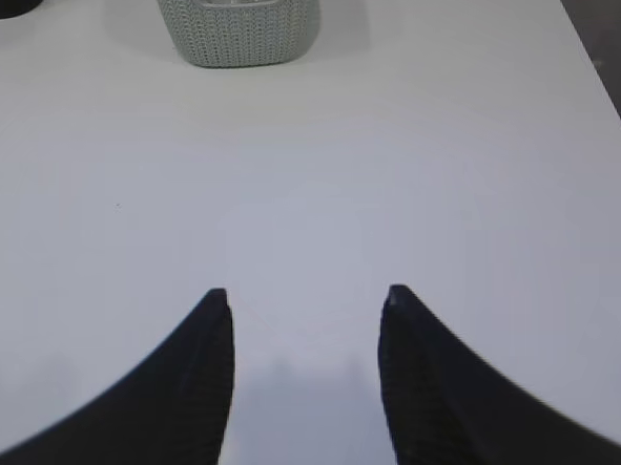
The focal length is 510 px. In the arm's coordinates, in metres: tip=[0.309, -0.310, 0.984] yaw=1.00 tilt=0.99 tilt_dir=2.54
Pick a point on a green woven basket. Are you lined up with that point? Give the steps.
Green woven basket: pixel (233, 14)
Where the gripper would land if it went straight down: (278, 434)
Offset right in the image ≈ -0.044 m
Offset up in the image ≈ 0.324 m
Image right, in the arm's axes = (cos(yaw), sin(yaw)) = (cos(1.00), sin(1.00)) = (0.540, 0.841)
Image up, in the arm's axes = (-sin(yaw), cos(yaw)) = (-0.841, 0.540)
Move = offset right × image right + offset up × image up = -0.044 × (0.540, 0.841) + 0.324 × (-0.841, 0.540) = (-0.296, 0.138) m
Target = tip + move = (0.309, -0.310) + (-0.296, 0.138) = (0.013, -0.172) m
Length of the move = √((-0.296)² + 0.138²) = 0.327 m
Lined up (within 0.02 m)? 0.327 ≥ 0.02, so no
